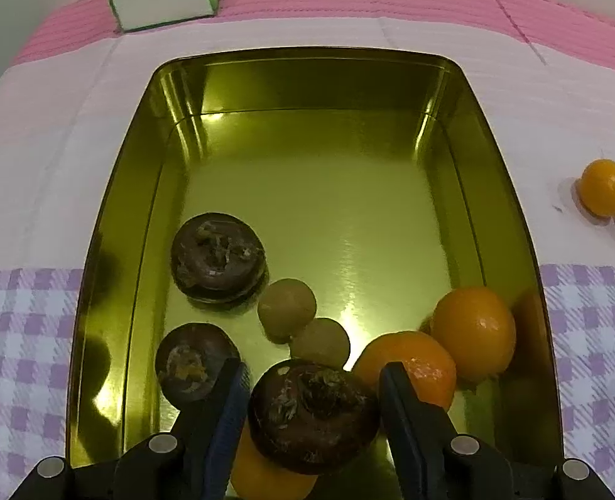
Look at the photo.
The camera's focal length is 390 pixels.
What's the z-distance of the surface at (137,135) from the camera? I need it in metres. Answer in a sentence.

The surface at (137,135) lies at roughly 0.171 m from the camera.

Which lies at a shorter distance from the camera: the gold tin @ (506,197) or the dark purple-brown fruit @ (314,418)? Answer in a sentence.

Between the gold tin @ (506,197) and the dark purple-brown fruit @ (314,418), the one that comes first in depth is the dark purple-brown fruit.

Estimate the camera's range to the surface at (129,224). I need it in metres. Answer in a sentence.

The z-distance from the camera to the surface at (129,224) is 0.167 m.

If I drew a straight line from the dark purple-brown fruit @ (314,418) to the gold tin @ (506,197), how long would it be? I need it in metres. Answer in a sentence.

The Euclidean distance from the dark purple-brown fruit @ (314,418) to the gold tin @ (506,197) measures 0.122 m.

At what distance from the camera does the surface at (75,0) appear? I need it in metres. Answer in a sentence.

Looking through the camera, the surface at (75,0) is about 0.359 m away.

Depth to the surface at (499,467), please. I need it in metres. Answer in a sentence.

Looking through the camera, the surface at (499,467) is about 0.064 m away.

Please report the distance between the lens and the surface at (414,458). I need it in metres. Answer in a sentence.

The depth of the surface at (414,458) is 0.073 m.

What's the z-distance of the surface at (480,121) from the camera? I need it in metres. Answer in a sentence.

As far as I can tell, the surface at (480,121) is 0.169 m from the camera.

